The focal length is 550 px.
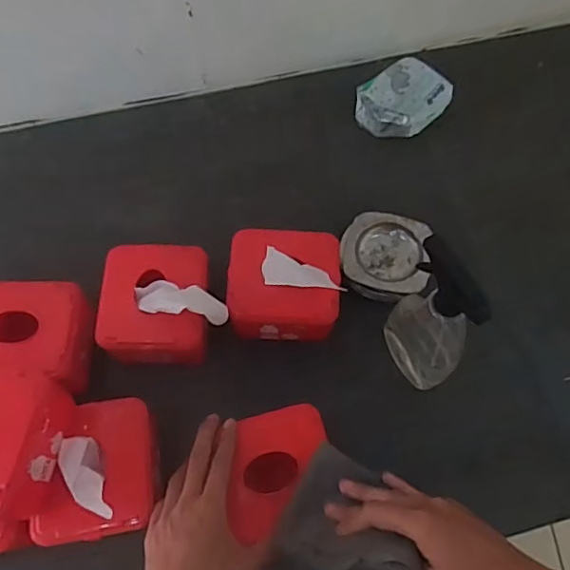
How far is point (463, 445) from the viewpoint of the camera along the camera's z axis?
2.233 ft

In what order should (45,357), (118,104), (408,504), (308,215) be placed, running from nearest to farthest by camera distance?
(408,504)
(45,357)
(308,215)
(118,104)

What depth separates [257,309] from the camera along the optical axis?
604 millimetres

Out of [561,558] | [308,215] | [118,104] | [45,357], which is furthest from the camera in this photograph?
[561,558]

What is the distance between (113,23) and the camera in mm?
763

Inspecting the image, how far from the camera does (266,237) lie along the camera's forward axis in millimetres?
632

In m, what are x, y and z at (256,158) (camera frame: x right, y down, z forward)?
(-0.040, -0.183, 0.792)

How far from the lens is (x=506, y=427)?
0.68 m

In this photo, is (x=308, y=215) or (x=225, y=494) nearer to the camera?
(x=225, y=494)

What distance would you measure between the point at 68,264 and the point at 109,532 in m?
0.33

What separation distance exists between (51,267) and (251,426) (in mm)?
339

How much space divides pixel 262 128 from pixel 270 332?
0.33m

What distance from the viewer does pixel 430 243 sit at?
0.51m

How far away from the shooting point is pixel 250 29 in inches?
33.31

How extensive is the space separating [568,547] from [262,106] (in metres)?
1.18

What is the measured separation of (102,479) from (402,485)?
0.28 m

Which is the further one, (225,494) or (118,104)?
(118,104)

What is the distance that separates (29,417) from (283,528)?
0.800 ft

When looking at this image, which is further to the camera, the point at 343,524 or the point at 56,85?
the point at 56,85

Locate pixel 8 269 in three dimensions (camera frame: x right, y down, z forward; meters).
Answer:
(-0.355, -0.020, 0.703)

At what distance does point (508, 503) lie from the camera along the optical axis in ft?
2.12

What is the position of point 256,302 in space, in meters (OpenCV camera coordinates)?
(-0.032, 0.019, 0.598)

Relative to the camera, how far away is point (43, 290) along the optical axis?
614 mm
